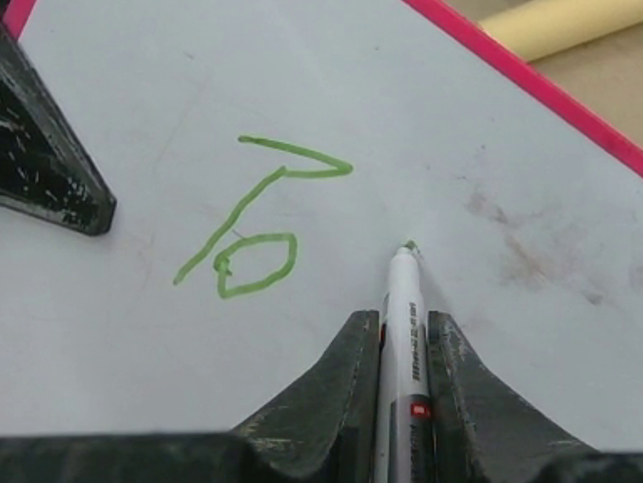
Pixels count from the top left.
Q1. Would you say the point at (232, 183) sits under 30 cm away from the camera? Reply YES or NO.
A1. YES.

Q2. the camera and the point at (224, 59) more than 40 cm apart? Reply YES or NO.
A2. NO.

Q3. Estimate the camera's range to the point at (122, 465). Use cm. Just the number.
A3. 3

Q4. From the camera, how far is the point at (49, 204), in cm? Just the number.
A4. 20

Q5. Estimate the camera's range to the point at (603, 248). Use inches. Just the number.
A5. 7

